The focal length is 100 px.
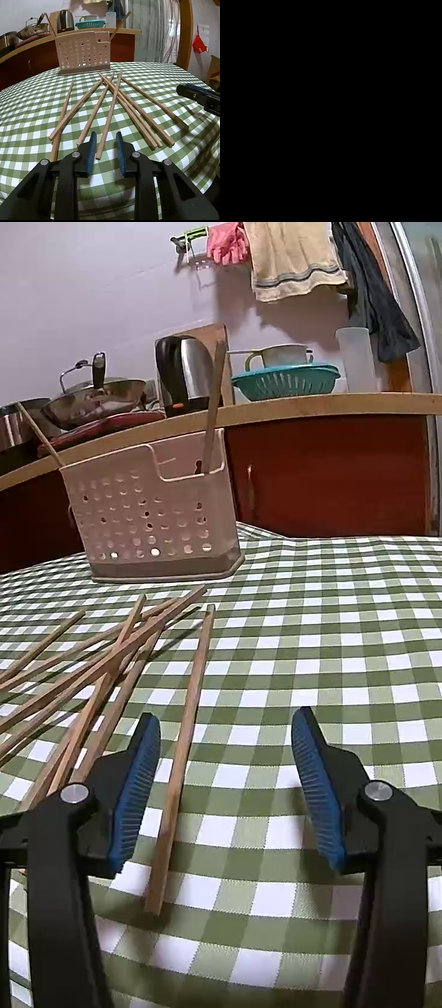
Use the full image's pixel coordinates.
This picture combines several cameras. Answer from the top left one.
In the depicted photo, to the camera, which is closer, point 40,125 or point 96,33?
point 40,125

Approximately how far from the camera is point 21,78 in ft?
1.806

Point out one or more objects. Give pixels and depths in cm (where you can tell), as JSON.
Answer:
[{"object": "green checked tablecloth", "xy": [22, 135], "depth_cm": 13.3}, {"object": "kettle", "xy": [65, 21]}, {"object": "pale perforated utensil holder", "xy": [83, 52], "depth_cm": 29.2}, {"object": "red bag", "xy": [198, 44]}]

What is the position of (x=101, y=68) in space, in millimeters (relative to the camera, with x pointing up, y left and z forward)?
(145, 28, 343)

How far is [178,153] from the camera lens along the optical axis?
115 millimetres

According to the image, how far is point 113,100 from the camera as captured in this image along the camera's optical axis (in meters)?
0.202

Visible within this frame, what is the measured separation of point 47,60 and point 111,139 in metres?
0.697

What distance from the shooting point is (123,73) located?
33.7 centimetres

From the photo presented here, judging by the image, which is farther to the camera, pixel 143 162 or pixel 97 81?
pixel 97 81

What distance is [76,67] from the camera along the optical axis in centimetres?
32.0

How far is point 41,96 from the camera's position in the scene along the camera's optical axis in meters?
0.233

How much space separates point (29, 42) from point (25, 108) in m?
0.714

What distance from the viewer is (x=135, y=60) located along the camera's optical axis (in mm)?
1543

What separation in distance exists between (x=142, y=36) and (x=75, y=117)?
1.721 m

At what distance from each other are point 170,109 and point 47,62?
2.410 feet

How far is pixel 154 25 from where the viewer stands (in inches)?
45.79

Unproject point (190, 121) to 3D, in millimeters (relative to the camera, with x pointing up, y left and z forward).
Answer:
(-23, -161, 162)

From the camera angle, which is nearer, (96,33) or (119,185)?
(119,185)
